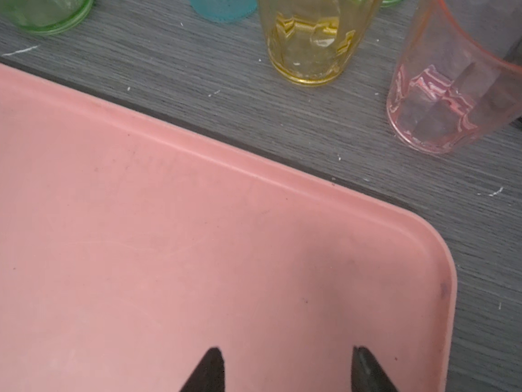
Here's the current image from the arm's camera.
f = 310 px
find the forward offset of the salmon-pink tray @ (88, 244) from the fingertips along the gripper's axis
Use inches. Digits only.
3.2
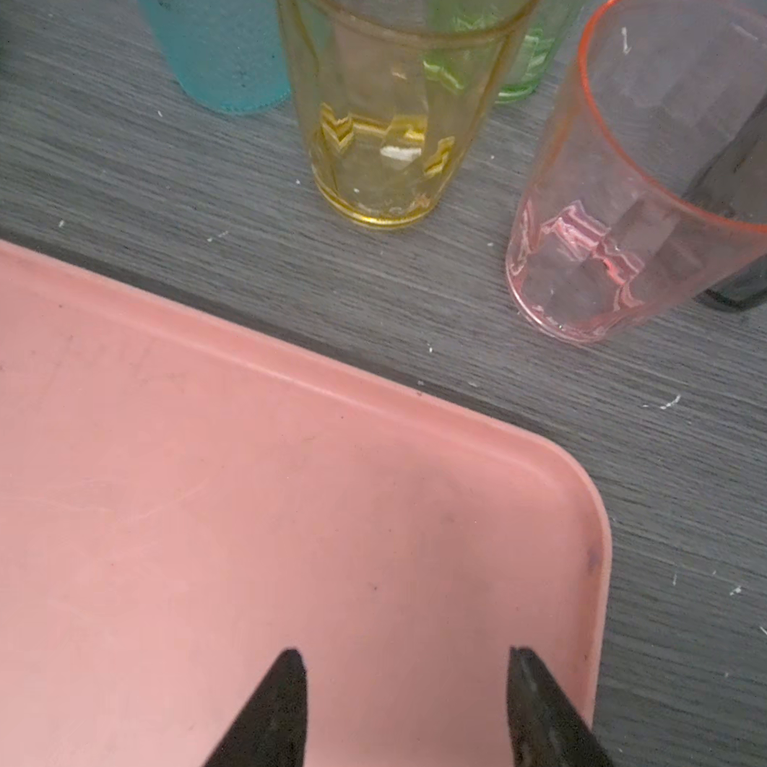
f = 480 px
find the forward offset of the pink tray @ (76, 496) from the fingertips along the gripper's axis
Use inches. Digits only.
2.7
